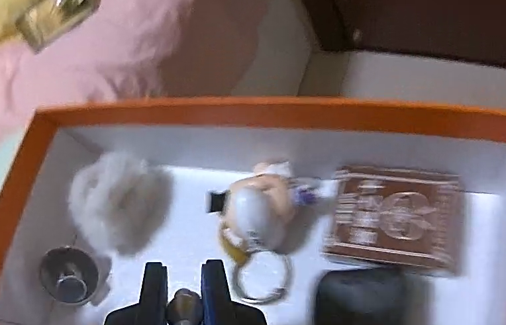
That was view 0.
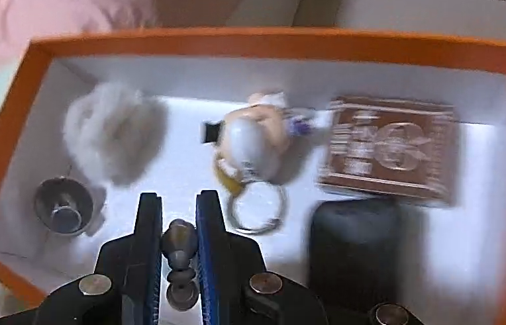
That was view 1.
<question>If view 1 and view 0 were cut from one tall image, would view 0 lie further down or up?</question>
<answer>Up.</answer>
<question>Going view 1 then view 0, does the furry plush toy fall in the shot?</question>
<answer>Yes.</answer>
